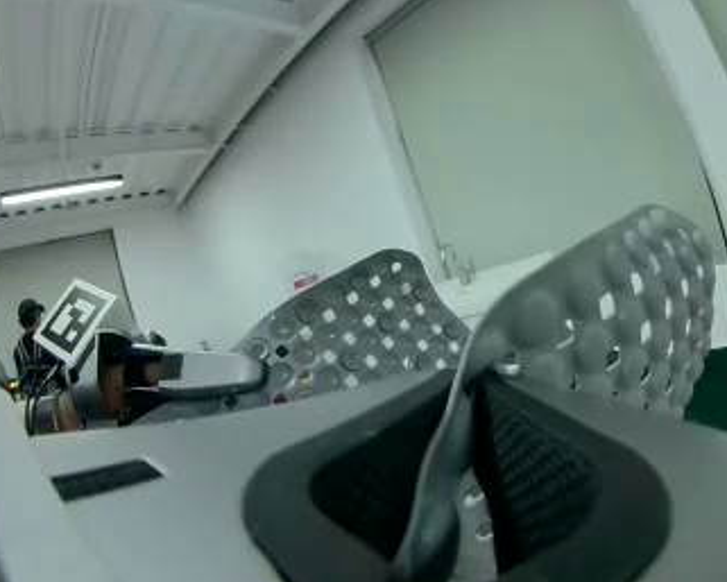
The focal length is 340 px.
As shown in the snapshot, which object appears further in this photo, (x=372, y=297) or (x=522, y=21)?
(x=522, y=21)

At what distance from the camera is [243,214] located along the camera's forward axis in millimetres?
3524

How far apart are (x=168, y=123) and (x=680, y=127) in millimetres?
3942

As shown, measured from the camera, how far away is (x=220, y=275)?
4.437 m

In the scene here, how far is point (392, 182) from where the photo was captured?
6.484ft

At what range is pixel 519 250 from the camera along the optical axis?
66.41 inches

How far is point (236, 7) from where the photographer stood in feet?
5.266

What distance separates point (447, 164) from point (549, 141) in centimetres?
62.7

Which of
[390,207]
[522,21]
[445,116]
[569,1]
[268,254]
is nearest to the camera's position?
[569,1]

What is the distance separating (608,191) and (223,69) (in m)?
2.897

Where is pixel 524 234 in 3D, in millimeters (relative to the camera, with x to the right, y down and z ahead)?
(832, -278, 1638)

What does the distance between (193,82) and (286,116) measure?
2.780ft

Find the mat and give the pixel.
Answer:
(621, 288)

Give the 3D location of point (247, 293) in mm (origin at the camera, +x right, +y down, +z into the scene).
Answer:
(-1269, 47, 3950)

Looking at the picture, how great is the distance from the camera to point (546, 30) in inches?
46.01

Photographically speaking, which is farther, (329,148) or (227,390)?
(329,148)

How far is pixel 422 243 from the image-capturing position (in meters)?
2.000

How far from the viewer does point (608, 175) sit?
1225mm
